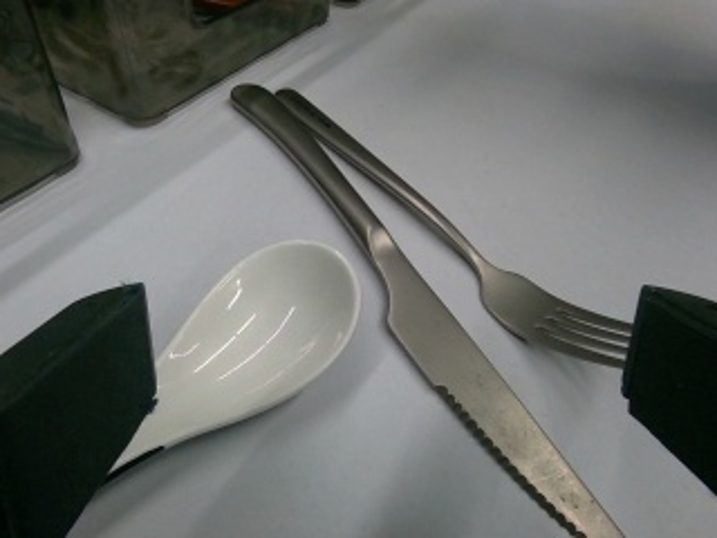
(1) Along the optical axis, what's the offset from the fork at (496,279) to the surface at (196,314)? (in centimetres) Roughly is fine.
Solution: -4 cm
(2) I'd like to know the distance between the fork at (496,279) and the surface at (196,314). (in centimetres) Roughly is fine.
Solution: 10 cm
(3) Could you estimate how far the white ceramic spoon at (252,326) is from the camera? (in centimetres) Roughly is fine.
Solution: 14 cm
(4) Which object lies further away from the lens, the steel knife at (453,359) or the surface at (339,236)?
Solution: The surface at (339,236)
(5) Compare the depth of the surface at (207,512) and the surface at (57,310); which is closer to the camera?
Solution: The surface at (207,512)
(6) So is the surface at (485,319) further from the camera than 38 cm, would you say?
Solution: No
